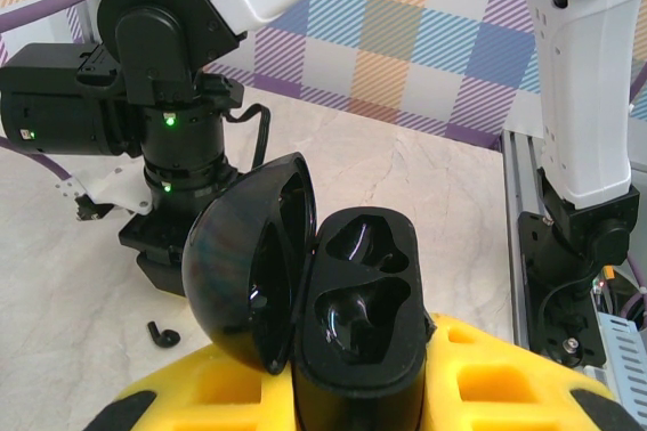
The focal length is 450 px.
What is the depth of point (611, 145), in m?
0.34
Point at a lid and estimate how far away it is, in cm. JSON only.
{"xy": [249, 241], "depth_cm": 6.5}
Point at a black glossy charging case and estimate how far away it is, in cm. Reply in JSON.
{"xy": [282, 291], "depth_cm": 7.1}
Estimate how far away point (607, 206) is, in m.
0.38
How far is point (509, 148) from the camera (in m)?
0.71
